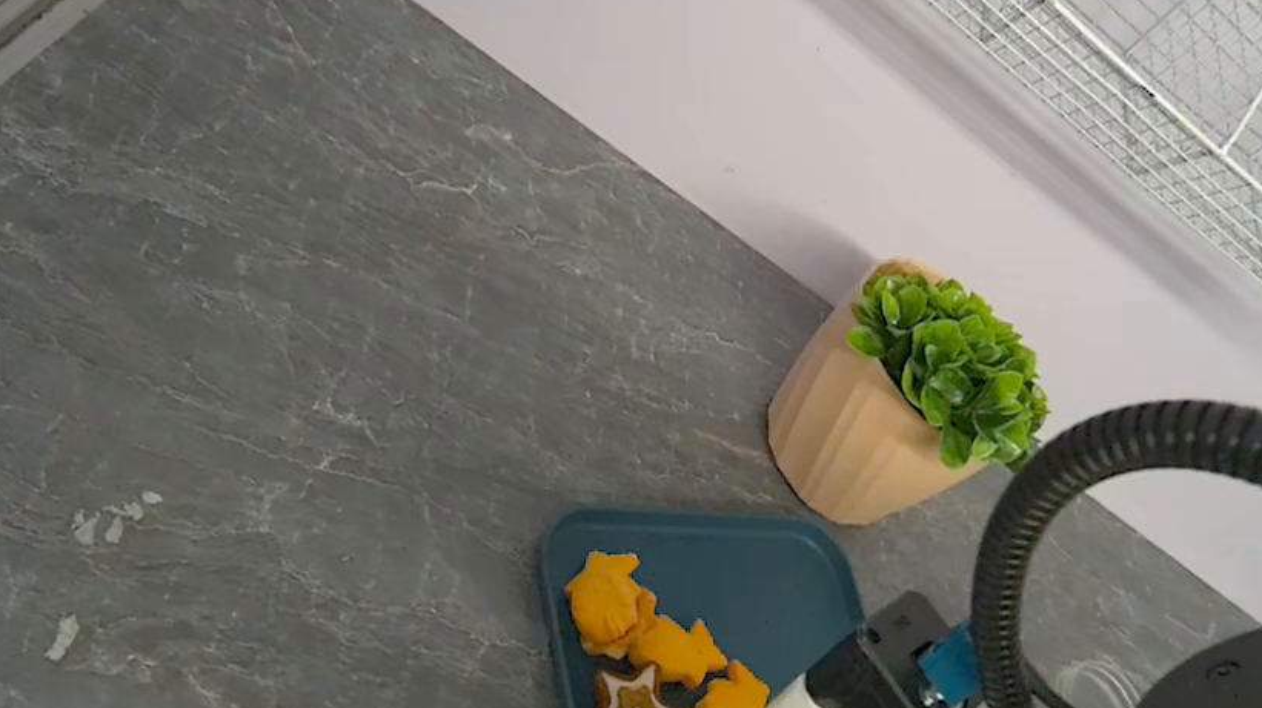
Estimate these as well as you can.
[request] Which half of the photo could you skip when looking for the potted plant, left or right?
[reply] left
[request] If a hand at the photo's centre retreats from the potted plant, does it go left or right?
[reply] left
